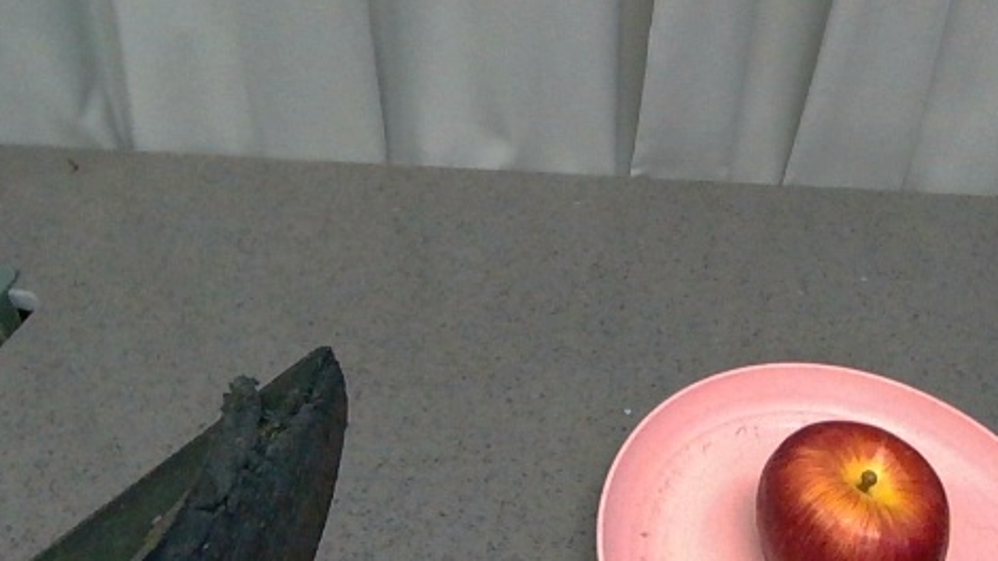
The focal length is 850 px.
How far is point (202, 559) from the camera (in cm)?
7.0
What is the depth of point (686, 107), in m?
0.656
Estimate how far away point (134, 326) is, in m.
0.511
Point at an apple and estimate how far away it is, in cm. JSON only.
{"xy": [852, 504], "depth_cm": 33.9}
